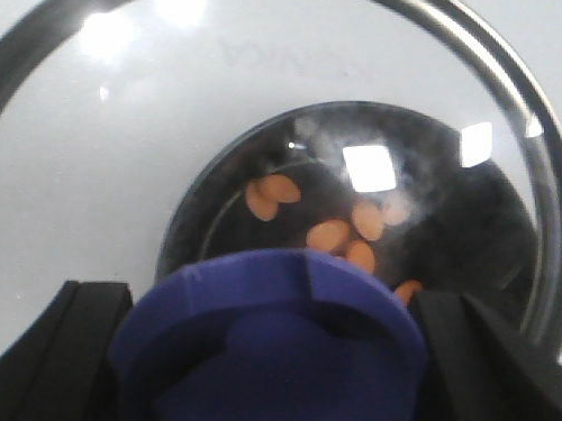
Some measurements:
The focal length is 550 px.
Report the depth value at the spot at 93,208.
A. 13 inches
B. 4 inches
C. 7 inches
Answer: A
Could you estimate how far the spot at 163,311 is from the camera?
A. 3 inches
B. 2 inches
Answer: A
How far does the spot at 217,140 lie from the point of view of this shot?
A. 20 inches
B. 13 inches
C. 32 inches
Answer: B
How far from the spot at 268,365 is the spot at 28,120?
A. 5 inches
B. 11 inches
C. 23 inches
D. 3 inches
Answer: B
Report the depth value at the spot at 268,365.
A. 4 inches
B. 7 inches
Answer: A
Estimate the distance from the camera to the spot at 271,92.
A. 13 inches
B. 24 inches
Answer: A
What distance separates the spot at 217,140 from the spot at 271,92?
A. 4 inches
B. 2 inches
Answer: B
